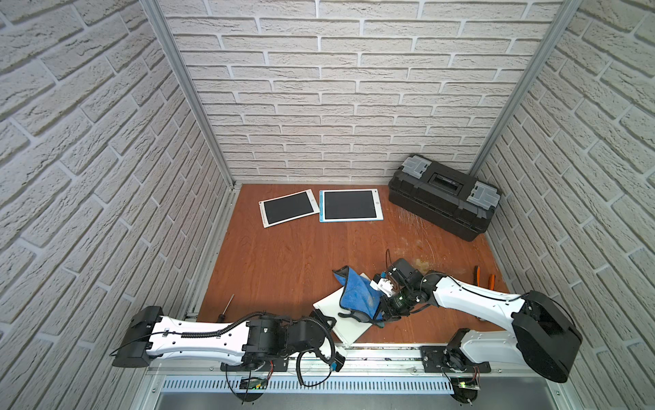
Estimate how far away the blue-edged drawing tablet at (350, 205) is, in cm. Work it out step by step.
Opposite edges: (318, 206), (381, 204)
Actual span ≈ 29.1 cm
Span in the image = √((381 - 318)² + (206 - 204)²) = 63 px
Focal length ≈ 250 px
Depth = focal length × actual span / span in the image = 250 × 29.1 / 63 = 115.5 cm
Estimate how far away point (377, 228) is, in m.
1.07
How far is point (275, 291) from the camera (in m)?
0.88
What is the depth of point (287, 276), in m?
0.93
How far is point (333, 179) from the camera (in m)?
1.25
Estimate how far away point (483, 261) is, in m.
0.97
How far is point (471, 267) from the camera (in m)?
0.95
